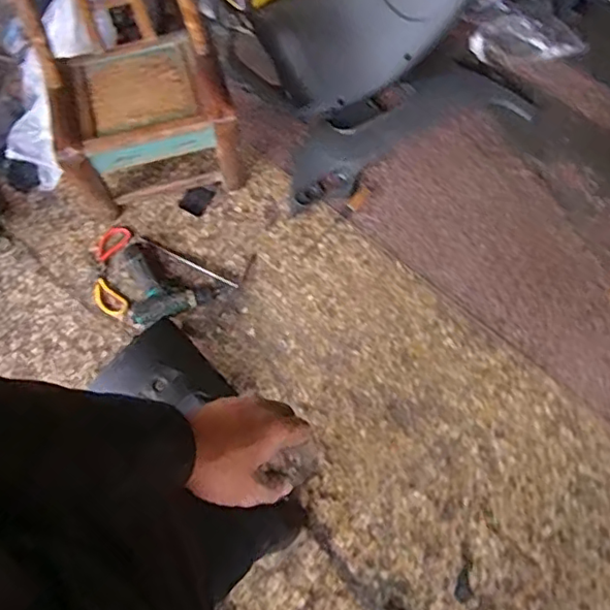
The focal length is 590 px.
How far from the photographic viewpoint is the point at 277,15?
1.553 meters

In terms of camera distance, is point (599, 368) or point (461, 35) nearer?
point (599, 368)

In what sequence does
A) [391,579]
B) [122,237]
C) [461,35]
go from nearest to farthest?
[391,579], [122,237], [461,35]

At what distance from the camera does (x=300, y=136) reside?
1559mm

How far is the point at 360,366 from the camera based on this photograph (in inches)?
56.63

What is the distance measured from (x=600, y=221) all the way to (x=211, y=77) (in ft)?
3.421

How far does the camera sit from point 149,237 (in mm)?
1489

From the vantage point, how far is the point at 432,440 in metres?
1.410

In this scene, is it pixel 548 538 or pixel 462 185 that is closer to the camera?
pixel 548 538

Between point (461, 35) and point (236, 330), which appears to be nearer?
point (236, 330)

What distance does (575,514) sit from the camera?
4.578 feet

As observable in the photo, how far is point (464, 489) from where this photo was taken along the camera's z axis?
55.02 inches

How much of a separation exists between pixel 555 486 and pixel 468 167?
2.604ft

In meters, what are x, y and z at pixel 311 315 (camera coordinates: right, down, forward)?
(0.012, 0.020, 1.461)

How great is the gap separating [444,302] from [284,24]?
86.0 centimetres

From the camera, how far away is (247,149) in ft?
5.085

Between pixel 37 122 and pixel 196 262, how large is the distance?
0.521 meters

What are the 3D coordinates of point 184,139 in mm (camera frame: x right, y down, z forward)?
(-261, -358, 1237)

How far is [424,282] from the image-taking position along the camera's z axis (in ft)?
4.930

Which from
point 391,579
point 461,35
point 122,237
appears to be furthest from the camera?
point 461,35

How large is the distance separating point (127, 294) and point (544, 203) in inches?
43.16

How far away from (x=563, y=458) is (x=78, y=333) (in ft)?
3.786

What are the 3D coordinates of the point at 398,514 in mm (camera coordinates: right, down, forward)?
(201, 449, 1373)
